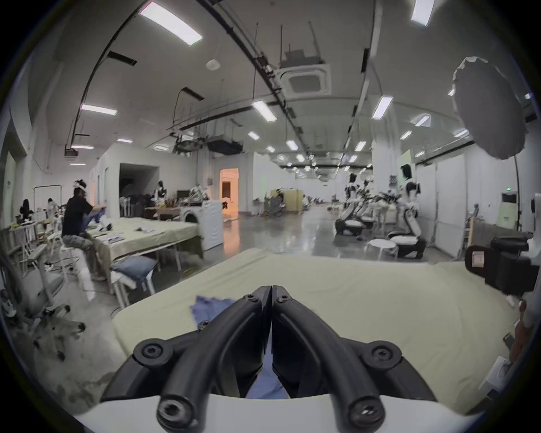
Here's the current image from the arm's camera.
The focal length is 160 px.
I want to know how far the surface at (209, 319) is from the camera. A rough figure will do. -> 47 centimeters
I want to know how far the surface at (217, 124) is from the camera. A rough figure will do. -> 742 centimeters
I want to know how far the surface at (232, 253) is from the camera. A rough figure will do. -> 256 centimeters
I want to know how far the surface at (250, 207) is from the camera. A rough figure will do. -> 776 centimeters
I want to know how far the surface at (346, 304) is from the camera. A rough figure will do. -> 56 centimeters
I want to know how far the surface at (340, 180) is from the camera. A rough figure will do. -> 785 centimeters
